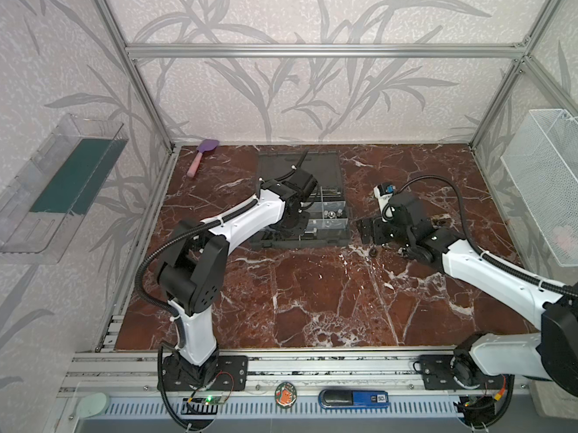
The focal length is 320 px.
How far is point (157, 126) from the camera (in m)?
1.151
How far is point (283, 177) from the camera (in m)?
0.765
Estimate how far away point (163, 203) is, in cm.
107.7
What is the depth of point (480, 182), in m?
1.141
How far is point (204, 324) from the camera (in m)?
0.587
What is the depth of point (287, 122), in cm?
121.3
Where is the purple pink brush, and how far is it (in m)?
(208, 144), 1.255 m
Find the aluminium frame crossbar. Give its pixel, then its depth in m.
(490, 51), 0.965 m
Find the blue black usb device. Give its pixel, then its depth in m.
(332, 397), 0.673 m
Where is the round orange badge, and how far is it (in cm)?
(286, 393), 72.4 cm
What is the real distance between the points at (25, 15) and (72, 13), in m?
0.141
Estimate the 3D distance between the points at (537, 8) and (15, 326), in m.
1.452
